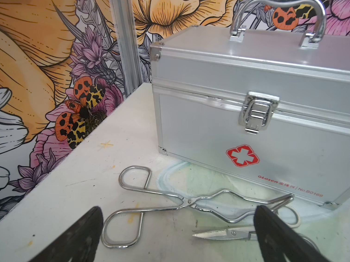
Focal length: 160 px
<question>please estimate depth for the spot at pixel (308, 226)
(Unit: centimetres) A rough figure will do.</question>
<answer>Roughly 18 cm from the viewpoint.</answer>
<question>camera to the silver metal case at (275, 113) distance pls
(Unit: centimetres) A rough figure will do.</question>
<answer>That's 15 cm.</answer>
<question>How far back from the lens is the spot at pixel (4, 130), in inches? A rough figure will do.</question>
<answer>9 in, roughly.</answer>
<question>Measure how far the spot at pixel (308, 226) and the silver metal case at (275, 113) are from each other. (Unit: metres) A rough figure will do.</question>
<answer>Around 0.14 m.</answer>
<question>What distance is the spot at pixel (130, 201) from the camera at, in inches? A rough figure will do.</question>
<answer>Roughly 8 in from the viewpoint.</answer>
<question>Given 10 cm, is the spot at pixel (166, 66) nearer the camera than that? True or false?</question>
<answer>False.</answer>
